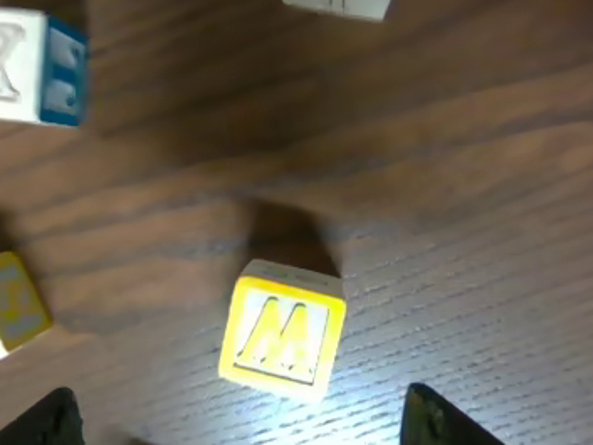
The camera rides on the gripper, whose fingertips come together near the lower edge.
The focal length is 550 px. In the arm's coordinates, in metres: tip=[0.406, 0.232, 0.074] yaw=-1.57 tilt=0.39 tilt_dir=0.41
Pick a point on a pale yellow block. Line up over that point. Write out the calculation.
Pale yellow block: at (288, 306)
Spot straight below the gripper: (264, 351)
Offset right in the image ≈ 0.006 m
Offset up in the image ≈ 0.013 m
Image right, in the arm's axes = (cos(yaw), sin(yaw)) = (cos(-1.57), sin(-1.57)) = (0.001, -1.000)
Image up, in the arm's axes = (-sin(yaw), cos(yaw)) = (1.000, 0.001)
Move = offset right * image right + offset up * image up = 0.006 * (0.001, -1.000) + 0.013 * (1.000, 0.001) = (0.013, -0.006) m
Goal = tip + move = (0.406, 0.232) + (0.013, -0.006) = (0.419, 0.226) m
Distance to move = sqrt(0.013^2 + (-0.006)^2) = 0.014 m
Lined up already (within 0.02 m)? 0.014 < 0.02, so yes
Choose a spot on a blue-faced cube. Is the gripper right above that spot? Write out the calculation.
Blue-faced cube: at (14, 52)
Spot straight below the gripper: (264, 351)
Offset right in the image ≈ -0.069 m
Offset up in the image ≈ 0.080 m
Image right, in the arm's axes = (cos(yaw), sin(yaw)) = (cos(-1.57), sin(-1.57)) = (0.001, -1.000)
Image up, in the arm's axes = (-sin(yaw), cos(yaw)) = (1.000, 0.001)
Move = offset right * image right + offset up * image up = -0.069 * (0.001, -1.000) + 0.080 * (1.000, 0.001) = (0.080, 0.069) m
Goal = tip + move = (0.406, 0.232) + (0.080, 0.069) = (0.486, 0.301) m
Distance to move = sqrt(0.080^2 + 0.069^2) = 0.106 m
Lined up (within 0.02 m)? 0.106 >= 0.02, so no
